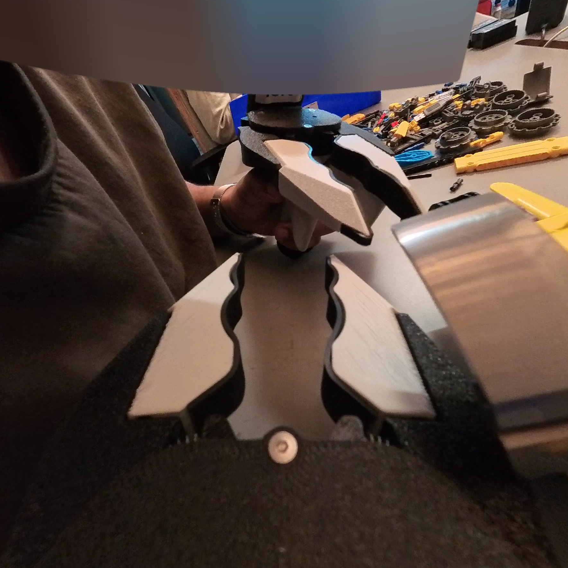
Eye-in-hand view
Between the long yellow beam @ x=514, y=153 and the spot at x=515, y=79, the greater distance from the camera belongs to the spot at x=515, y=79.
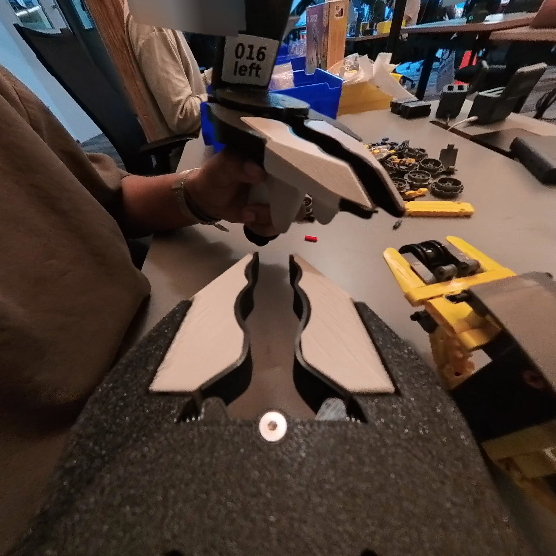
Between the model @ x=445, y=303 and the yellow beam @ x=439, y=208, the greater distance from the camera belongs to the yellow beam.
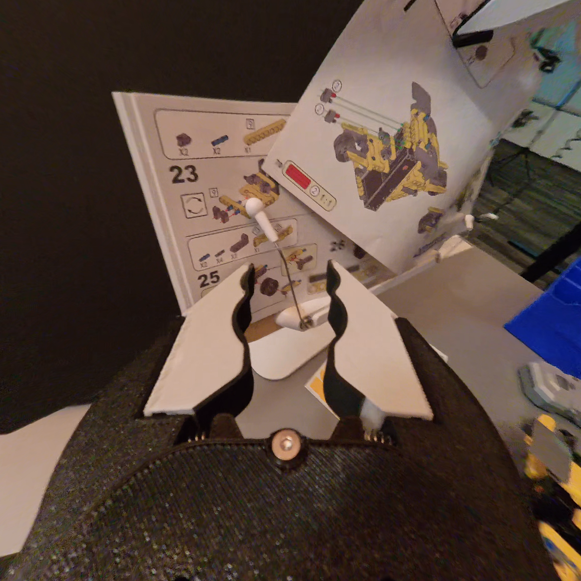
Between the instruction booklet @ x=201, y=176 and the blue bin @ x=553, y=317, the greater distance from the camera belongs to the blue bin.
